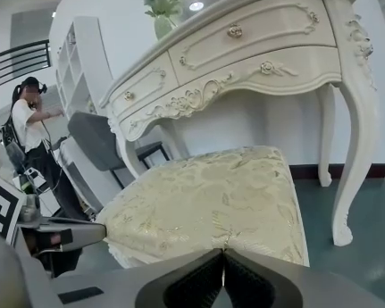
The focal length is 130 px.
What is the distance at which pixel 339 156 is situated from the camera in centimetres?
47.4

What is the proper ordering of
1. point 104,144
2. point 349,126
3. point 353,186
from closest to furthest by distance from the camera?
point 353,186
point 349,126
point 104,144

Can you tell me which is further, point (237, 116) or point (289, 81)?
point (237, 116)

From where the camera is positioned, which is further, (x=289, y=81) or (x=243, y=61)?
(x=243, y=61)

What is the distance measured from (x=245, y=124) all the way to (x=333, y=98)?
0.466m

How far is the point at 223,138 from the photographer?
0.850 meters

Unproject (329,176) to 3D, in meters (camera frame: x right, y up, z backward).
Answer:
(0.714, -0.087, -0.481)

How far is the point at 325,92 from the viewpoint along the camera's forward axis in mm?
375

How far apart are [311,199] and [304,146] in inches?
11.96

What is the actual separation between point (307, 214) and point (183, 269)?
2.233 ft

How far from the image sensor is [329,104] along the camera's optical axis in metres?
0.385

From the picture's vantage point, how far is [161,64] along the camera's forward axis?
0.403 metres

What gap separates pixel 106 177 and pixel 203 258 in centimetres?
120.5

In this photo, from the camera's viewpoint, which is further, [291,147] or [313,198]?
[291,147]

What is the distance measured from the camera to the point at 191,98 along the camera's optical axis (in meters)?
0.389

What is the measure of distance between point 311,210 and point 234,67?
0.670 meters

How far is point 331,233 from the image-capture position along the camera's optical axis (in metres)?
0.294

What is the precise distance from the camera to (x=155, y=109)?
0.478 meters

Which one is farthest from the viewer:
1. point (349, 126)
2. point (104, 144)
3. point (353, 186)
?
point (104, 144)

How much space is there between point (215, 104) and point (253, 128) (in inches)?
10.70

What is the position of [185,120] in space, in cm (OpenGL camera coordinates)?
(-5.1, 22.3, -94.5)

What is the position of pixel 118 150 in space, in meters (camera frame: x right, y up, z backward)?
(-0.413, 0.030, -0.757)

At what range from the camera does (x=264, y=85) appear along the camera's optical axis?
25.7 cm
